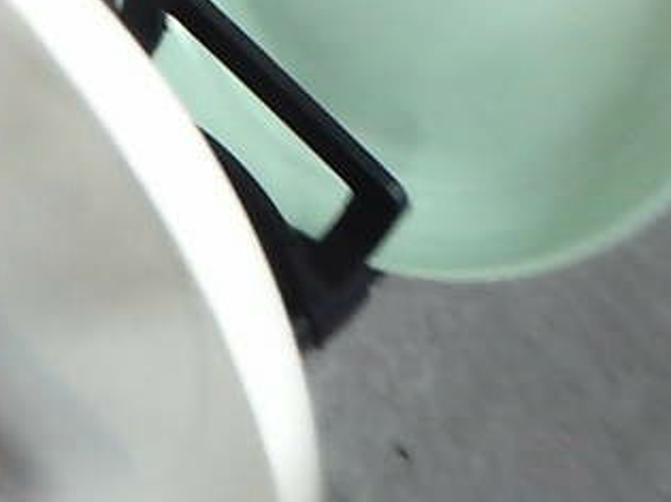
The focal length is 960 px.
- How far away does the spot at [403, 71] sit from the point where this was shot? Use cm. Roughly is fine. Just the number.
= 29
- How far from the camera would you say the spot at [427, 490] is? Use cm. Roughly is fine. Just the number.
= 31
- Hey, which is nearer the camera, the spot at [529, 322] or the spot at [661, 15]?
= spot at [661, 15]
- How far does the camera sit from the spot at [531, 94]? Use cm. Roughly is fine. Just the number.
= 28
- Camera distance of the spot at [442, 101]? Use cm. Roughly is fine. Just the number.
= 29
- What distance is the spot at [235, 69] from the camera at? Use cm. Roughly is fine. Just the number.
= 27
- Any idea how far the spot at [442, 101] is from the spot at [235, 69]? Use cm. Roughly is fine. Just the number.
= 6
